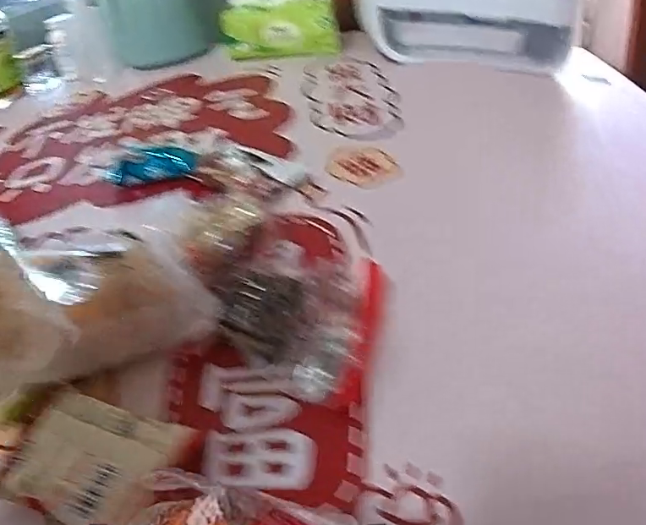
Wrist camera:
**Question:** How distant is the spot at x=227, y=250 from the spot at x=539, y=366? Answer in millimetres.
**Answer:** Straight-line distance, the spot at x=539, y=366 to the spot at x=227, y=250: 172 mm.

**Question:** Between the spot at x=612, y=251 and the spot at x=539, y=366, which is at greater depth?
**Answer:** Of the spot at x=612, y=251 and the spot at x=539, y=366, the one with the larger depth is the spot at x=612, y=251.

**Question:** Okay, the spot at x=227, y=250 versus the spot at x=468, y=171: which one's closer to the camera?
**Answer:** Of the spot at x=468, y=171 and the spot at x=227, y=250, the one nearer the lens is the spot at x=227, y=250.

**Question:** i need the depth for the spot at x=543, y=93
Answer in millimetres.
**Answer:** The spot at x=543, y=93 has a depth from the camera of 513 mm.

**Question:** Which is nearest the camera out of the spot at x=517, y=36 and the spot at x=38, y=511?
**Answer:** The spot at x=517, y=36 and the spot at x=38, y=511 differ in depth, and the closer of them is the spot at x=38, y=511.

